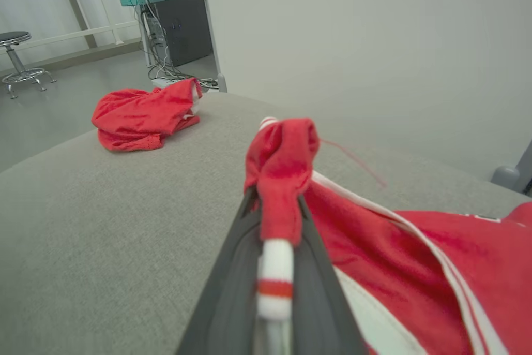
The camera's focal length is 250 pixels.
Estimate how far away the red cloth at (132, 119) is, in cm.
36.6
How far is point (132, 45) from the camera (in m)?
2.653
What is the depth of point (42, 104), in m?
1.678
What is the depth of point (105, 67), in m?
2.282
